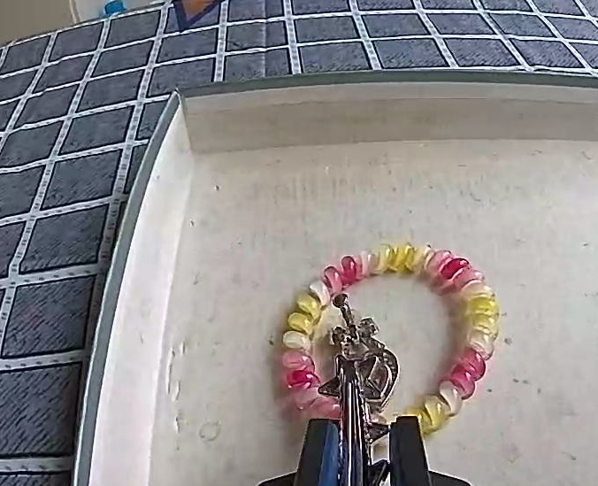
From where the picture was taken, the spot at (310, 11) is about 34 centimeters away.
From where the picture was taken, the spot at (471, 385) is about 14 centimeters away.
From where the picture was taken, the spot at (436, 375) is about 15 centimeters away.
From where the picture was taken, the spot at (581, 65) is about 28 centimeters away.
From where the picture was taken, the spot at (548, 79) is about 21 centimeters away.
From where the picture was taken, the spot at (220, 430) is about 15 centimeters away.
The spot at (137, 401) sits 15 centimeters from the camera.
